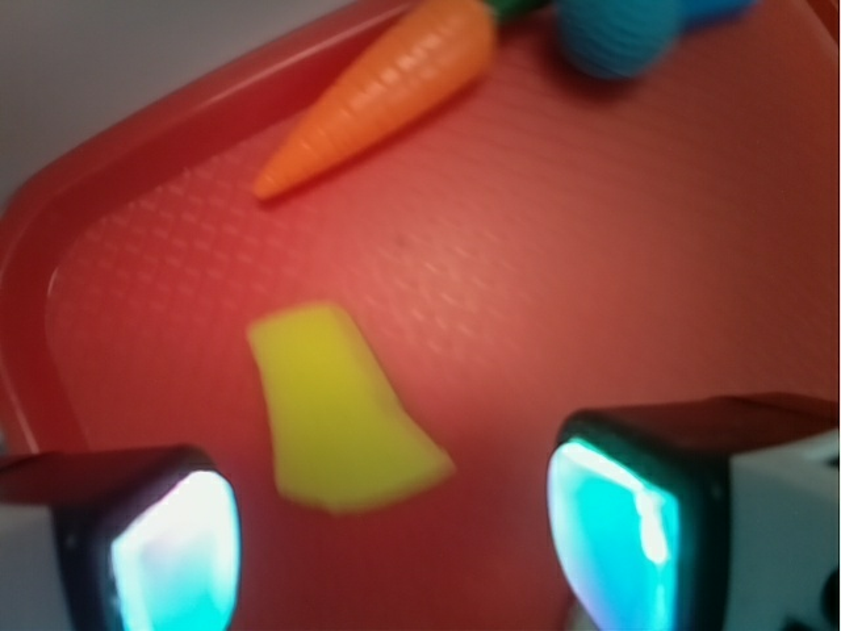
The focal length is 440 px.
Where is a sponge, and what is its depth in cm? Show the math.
Location: (351, 454)
Endpoints: (256, 322), (385, 504)
Size in the image = sqrt((385 - 256)^2 + (504 - 322)^2) = 223 px
Physical size: about 5.8 cm
Depth = focal length * physical size / size in the image = 440 * 5.8 / 223 = 11.4 cm
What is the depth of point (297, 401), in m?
0.112
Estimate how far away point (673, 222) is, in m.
0.148
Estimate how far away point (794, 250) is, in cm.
14.8
